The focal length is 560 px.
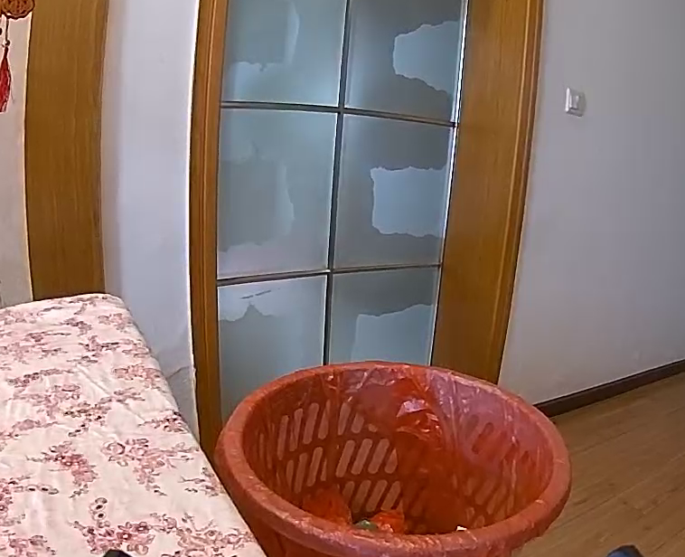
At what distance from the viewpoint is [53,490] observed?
1.018 feet

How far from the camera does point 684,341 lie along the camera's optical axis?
8.627 ft

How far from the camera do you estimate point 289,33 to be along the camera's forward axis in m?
1.52

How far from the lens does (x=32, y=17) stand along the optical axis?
3.007ft

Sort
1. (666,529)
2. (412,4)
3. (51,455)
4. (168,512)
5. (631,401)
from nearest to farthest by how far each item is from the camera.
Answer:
(168,512) < (51,455) < (666,529) < (412,4) < (631,401)

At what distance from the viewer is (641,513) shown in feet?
4.84

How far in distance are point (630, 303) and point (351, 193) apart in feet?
4.47

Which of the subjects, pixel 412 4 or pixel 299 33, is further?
pixel 412 4

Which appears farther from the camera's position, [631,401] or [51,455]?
[631,401]

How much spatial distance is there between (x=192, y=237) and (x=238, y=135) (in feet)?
1.46

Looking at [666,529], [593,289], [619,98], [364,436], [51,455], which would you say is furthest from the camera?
[593,289]

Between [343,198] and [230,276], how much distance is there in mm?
429

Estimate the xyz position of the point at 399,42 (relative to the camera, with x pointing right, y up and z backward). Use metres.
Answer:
(0.173, 0.784, -1.701)

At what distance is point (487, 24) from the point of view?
5.575ft

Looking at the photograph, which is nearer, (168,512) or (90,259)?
(168,512)

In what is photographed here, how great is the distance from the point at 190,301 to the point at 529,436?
95.4cm

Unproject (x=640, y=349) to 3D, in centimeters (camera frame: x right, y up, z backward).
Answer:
(142.3, -28.4, -238.2)

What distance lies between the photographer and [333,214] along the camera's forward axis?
5.723 feet

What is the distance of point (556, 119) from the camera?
173.2 centimetres

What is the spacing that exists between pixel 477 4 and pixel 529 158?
586mm

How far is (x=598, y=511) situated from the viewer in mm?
1494

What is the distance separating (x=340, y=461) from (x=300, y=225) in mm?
1198

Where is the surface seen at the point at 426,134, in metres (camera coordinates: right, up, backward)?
(0.278, 0.501, -1.847)
